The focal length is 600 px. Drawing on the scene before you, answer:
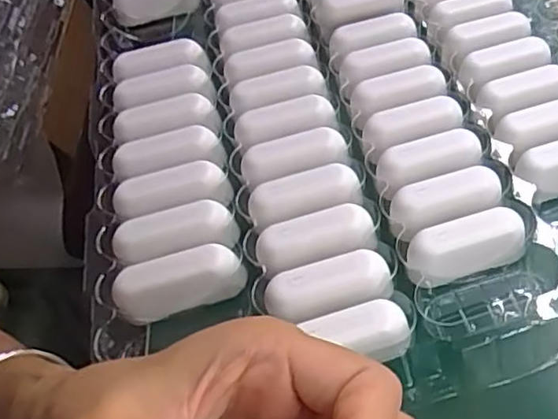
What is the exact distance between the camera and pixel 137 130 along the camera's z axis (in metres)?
0.400

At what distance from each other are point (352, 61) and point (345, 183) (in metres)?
0.105

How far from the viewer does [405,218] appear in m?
0.310

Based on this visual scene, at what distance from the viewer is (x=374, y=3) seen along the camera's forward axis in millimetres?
410

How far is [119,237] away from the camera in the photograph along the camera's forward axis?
0.349 meters

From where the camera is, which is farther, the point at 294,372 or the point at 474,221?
the point at 474,221

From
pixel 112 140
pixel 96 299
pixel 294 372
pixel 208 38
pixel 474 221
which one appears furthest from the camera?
pixel 208 38

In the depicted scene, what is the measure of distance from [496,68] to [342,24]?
0.116 meters

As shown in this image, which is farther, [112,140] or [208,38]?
[208,38]

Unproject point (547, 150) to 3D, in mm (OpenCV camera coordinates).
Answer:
(149, -33, 310)

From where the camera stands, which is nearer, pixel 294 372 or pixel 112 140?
pixel 294 372

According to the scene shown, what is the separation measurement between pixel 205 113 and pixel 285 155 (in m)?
0.069

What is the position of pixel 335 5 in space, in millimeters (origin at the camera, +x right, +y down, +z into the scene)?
(41, -142, 412)

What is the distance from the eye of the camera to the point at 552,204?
31.8cm

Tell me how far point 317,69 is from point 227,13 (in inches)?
3.67

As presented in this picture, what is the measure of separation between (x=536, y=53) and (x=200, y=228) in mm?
234

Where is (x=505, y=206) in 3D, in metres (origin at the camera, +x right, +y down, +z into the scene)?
(0.119, -0.002, 0.297)

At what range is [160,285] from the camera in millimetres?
321

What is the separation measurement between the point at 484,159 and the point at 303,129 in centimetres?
11.2

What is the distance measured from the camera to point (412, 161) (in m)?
0.332

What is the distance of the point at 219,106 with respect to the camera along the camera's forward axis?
0.409 meters

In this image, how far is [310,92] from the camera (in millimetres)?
388

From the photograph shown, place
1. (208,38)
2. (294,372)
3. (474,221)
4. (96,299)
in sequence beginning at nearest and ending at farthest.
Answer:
(294,372) < (474,221) < (96,299) < (208,38)
